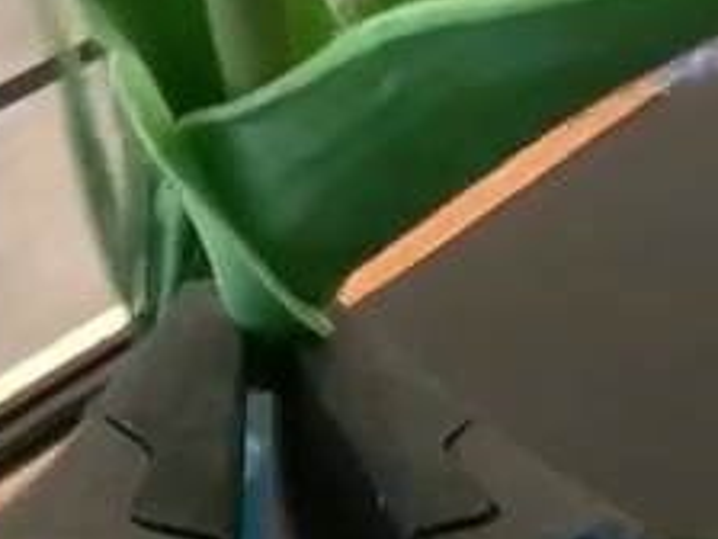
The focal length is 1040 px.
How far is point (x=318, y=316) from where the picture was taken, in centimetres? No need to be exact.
about 10 cm

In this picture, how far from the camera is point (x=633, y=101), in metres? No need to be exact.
about 0.56 m

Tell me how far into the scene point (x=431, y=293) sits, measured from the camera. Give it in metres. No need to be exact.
about 0.48 m

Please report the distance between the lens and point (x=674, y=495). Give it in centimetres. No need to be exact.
about 41 cm

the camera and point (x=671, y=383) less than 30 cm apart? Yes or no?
no

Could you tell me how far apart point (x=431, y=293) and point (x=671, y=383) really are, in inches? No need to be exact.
about 4 in

